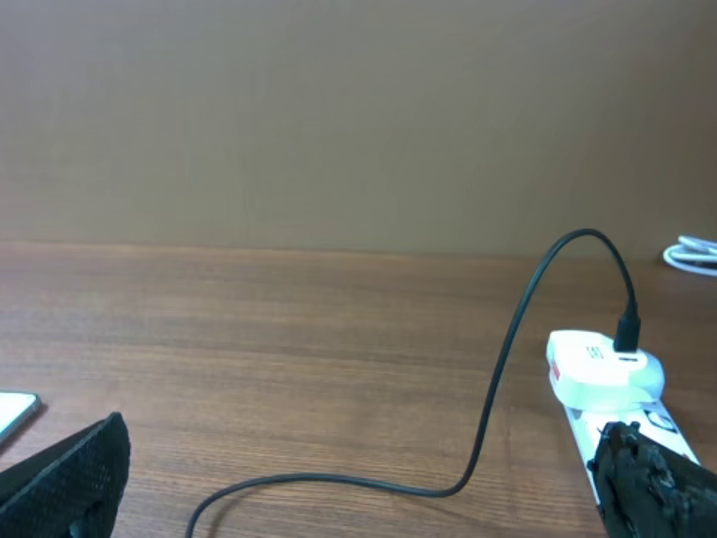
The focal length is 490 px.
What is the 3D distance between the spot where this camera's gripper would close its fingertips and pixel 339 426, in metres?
0.277

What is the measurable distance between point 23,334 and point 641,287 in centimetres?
66.7

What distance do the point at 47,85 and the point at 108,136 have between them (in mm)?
91

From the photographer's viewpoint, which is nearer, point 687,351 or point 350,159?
point 687,351

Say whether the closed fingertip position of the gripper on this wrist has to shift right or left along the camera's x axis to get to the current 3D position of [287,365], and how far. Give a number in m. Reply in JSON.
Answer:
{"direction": "left", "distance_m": 0.063}

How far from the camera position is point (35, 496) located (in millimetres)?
69

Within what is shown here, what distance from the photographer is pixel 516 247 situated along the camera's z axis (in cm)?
63.8

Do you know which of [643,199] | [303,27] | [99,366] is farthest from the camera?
[643,199]

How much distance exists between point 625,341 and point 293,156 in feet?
1.411

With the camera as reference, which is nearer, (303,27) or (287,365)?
(287,365)

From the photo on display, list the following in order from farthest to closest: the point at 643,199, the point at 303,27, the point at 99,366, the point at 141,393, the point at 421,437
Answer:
the point at 643,199
the point at 303,27
the point at 99,366
the point at 141,393
the point at 421,437

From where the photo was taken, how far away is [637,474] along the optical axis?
0.081 m

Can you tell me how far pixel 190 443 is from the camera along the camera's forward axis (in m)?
0.346

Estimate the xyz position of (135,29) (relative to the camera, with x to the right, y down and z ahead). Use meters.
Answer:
(-0.261, -0.281, 0.565)

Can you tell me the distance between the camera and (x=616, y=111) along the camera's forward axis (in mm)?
554

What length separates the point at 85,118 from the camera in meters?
0.618

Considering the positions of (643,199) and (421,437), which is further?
(643,199)

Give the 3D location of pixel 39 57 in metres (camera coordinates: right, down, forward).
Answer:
(-0.390, -0.258, 0.590)

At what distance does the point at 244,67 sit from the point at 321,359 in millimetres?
362

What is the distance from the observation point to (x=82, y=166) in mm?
647

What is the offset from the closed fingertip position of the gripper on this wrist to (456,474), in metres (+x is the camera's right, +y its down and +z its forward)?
(0.064, 0.101, 0.223)

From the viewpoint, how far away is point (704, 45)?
516 millimetres

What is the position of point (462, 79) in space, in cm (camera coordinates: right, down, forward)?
(12.0, -21.7, 55.5)

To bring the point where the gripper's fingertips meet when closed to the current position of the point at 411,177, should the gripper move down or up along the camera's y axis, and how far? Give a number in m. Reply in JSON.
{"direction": "up", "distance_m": 0.150}

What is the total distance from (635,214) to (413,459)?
461 millimetres

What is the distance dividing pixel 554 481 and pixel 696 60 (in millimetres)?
489

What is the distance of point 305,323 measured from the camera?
49.0 centimetres
